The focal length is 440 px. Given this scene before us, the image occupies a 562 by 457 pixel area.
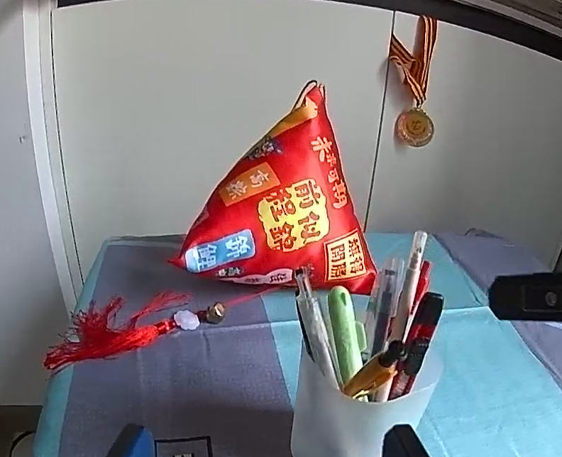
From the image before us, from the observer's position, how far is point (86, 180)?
66.4 cm

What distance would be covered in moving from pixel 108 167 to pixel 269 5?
0.355m

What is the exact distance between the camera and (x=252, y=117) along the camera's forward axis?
2.215 feet

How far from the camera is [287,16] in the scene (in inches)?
24.12

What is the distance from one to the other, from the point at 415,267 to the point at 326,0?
54.4 cm

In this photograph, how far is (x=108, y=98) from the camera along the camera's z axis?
0.616m

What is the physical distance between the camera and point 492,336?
38.4 cm

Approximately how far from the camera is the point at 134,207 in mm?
702

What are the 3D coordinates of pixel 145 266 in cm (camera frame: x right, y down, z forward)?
(-14.6, 3.8, 45.3)

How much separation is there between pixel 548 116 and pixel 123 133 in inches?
31.28

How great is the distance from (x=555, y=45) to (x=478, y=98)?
24.8 cm

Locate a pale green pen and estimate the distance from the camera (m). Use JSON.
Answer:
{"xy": [346, 333], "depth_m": 0.226}

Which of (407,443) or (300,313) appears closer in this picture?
(407,443)

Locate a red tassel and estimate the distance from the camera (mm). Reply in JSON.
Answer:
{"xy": [108, 333], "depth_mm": 344}

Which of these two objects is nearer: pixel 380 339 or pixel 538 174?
pixel 380 339

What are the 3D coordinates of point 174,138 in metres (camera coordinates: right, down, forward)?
(-0.165, -0.146, 0.666)

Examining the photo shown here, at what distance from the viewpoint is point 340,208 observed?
0.395 m

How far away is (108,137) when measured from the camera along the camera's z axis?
64.3cm

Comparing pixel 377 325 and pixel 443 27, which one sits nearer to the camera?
pixel 377 325

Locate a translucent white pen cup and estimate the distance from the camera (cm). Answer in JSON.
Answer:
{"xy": [357, 438], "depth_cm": 19.8}

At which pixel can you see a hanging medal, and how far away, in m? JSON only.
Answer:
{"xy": [416, 125], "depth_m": 0.709}

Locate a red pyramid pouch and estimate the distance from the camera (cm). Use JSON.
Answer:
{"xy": [287, 219], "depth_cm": 36.9}
